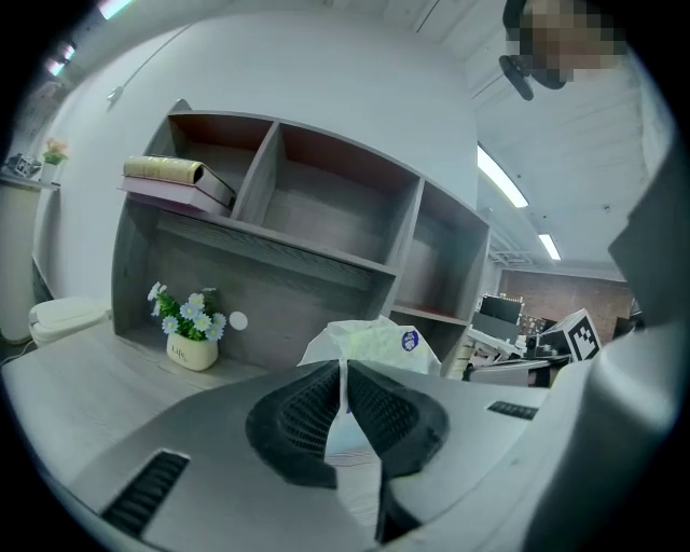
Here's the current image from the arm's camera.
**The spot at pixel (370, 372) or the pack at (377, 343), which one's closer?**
The spot at pixel (370, 372)

